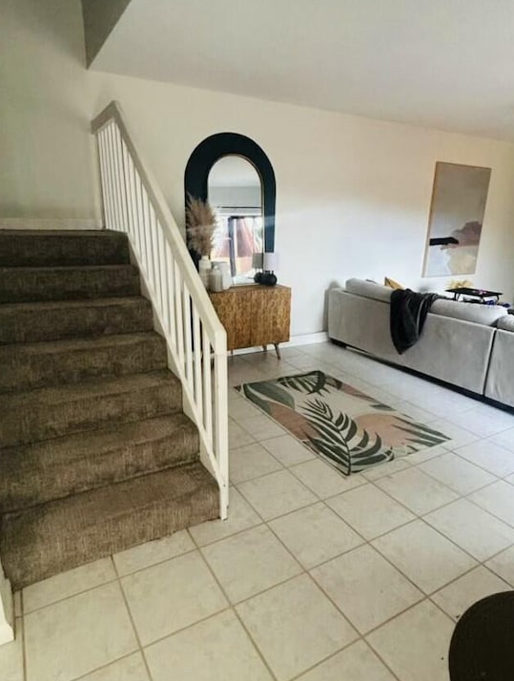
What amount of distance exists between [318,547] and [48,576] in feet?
3.74

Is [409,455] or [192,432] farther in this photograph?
[409,455]

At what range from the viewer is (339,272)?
514 centimetres

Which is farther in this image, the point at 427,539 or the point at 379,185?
the point at 379,185

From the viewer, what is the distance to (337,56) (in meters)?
2.90

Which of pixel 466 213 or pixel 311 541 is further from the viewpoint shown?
pixel 466 213

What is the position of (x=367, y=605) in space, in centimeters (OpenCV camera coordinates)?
(43, 102, 160)

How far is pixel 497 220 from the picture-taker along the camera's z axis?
6.31 meters

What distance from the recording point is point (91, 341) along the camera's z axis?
2.49 m

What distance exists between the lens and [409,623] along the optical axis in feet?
5.01

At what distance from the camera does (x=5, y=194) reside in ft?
11.2

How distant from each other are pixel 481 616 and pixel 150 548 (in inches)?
53.5

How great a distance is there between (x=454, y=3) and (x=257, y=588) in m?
2.84

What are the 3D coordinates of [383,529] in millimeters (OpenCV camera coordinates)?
(611, 913, 2011)

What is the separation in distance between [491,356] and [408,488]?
5.27 ft

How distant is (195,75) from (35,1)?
122cm

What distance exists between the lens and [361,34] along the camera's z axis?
2.51 meters

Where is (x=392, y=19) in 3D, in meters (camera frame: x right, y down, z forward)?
(0.72, -1.70, 2.32)

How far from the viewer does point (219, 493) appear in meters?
2.06

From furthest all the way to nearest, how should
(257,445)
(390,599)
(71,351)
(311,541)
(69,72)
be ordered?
(69,72) > (257,445) > (71,351) > (311,541) > (390,599)

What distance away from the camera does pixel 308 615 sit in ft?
5.10

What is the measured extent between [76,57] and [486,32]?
290 centimetres

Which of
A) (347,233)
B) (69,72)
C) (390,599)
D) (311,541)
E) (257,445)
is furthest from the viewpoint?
(347,233)
